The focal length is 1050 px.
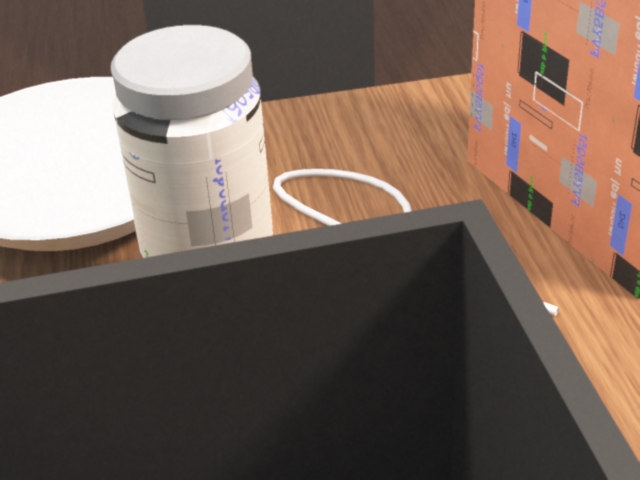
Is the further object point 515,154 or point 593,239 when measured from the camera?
point 515,154

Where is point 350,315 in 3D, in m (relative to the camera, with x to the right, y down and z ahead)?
(0.010, 0.024, 0.333)

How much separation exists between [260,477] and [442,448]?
0.220 ft

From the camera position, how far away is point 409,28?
7.146 ft

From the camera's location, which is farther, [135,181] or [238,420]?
[135,181]

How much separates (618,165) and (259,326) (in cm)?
25.9

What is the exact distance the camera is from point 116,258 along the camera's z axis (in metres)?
0.585

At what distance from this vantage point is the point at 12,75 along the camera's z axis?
209.7cm

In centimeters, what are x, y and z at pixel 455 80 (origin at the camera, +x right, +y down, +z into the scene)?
(9.3, -10.9, 72.2)

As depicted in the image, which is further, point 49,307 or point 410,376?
point 410,376

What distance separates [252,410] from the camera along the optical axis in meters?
0.349

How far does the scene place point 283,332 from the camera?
331mm

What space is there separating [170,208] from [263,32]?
1288 millimetres

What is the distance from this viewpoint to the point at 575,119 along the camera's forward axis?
0.534 metres

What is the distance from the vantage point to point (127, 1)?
7.679 feet

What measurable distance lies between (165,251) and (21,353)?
0.167 m

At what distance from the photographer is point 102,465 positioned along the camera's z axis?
0.348 m

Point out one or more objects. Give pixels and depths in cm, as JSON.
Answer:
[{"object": "bowl", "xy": [62, 167], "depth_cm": 65.2}]
